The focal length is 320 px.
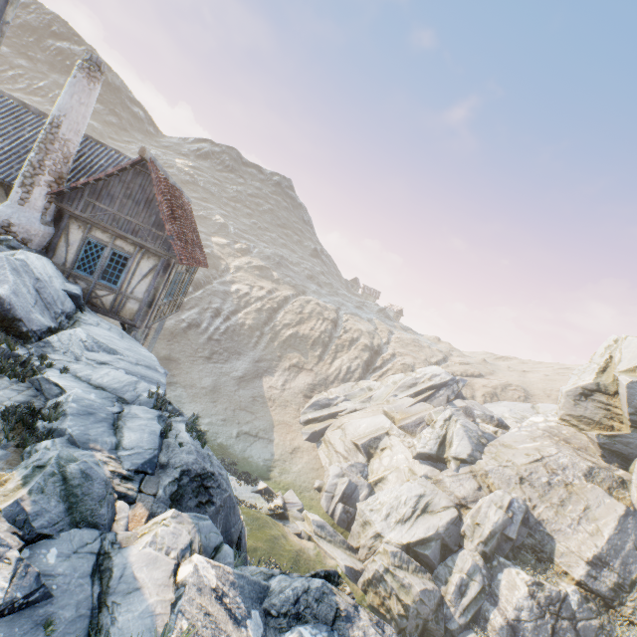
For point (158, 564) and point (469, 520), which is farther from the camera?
point (469, 520)

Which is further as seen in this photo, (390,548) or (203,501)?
(390,548)

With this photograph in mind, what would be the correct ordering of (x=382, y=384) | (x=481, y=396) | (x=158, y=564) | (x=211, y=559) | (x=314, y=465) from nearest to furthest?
(x=158, y=564) < (x=211, y=559) < (x=314, y=465) < (x=382, y=384) < (x=481, y=396)

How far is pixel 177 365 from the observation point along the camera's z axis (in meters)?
31.8

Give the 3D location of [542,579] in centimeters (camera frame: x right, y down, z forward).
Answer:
(1144, 1332, 1623)

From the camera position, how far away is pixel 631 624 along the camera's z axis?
14656 mm

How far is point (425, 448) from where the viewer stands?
82.1 feet

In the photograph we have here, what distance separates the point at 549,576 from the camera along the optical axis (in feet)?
53.4

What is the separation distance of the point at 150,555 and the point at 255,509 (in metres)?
18.6

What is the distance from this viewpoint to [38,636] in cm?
264

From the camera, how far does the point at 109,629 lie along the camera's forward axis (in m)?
2.99

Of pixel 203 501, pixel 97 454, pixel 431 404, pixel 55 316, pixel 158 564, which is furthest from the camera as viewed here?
pixel 431 404

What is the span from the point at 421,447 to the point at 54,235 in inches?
1021

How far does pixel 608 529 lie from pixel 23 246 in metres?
29.1

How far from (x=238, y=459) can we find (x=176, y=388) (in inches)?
370

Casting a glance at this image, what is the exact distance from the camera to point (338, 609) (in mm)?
4070

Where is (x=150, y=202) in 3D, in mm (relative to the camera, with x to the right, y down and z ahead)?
(-6146, -4249, 11672)

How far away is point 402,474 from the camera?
24266 mm

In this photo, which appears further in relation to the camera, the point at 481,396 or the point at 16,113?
the point at 481,396

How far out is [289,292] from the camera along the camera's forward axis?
58.1 meters

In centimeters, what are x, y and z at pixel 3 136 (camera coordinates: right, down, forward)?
(-1167, -673, 1180)

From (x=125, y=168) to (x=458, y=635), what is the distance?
82.1 feet

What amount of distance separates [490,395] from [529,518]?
2610 cm
